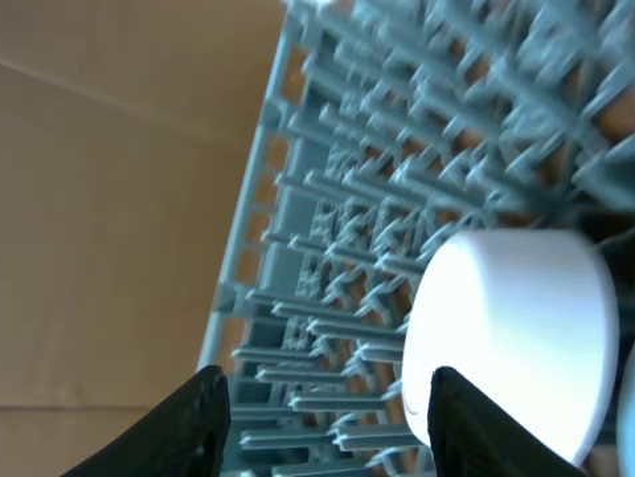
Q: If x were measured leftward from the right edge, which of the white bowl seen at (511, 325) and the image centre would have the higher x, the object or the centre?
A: the centre
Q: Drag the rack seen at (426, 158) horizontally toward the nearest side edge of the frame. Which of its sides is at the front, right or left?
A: right
